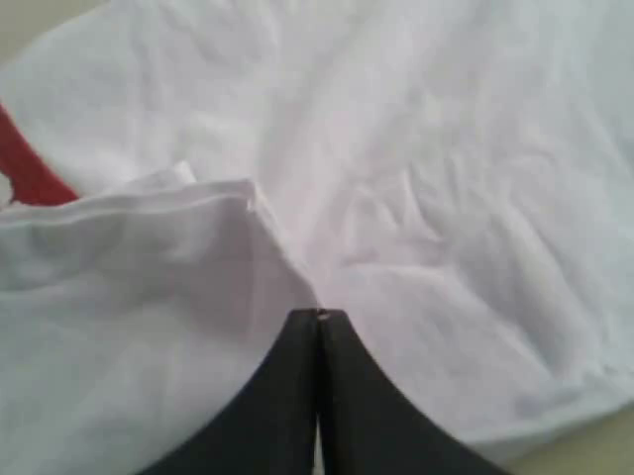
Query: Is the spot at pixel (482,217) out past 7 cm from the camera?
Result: yes
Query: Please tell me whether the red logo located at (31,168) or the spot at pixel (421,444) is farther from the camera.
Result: the red logo located at (31,168)
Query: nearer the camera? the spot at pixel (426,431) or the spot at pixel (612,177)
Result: the spot at pixel (426,431)
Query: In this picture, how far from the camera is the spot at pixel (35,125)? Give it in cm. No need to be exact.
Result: about 19 cm
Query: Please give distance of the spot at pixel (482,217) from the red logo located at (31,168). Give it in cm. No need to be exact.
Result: about 15 cm
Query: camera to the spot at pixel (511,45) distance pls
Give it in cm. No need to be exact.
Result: about 18 cm
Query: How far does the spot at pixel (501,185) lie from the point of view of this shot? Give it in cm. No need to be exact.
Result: about 17 cm
